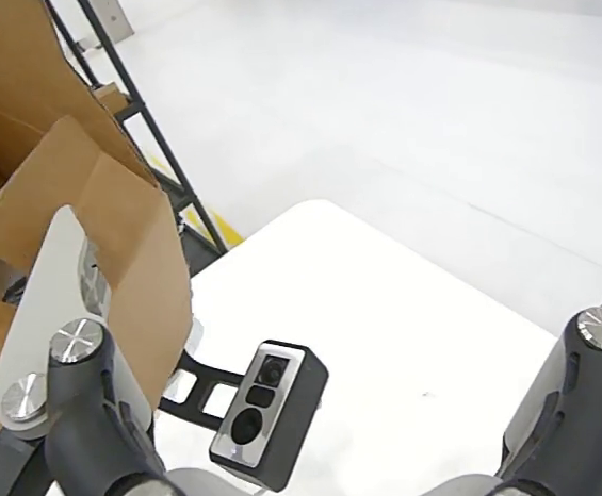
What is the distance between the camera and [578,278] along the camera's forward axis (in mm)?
1254

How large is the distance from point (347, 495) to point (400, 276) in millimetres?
251

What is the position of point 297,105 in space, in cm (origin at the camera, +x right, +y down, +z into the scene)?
(-6.5, -65.7, 239.6)

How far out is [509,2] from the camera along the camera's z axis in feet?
8.15

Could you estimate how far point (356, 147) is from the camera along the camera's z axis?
198.5cm

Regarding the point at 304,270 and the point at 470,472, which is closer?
the point at 470,472

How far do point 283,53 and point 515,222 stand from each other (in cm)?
196.8

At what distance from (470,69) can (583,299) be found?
1.29 meters

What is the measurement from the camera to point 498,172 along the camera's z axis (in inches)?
63.64

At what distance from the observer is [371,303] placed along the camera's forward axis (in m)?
0.63

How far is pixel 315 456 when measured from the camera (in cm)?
53.2

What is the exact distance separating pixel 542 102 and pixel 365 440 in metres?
1.67

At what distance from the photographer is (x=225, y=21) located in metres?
3.73

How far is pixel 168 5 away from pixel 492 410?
4851mm

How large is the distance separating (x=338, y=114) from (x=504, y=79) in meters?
0.73

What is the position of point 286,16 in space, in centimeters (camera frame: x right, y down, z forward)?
(-17.8, -158.3, 342.2)

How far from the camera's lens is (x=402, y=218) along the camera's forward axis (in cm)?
162.5

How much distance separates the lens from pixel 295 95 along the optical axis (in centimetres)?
248.0

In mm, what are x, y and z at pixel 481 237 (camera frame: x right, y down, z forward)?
(491, -16, 1455)
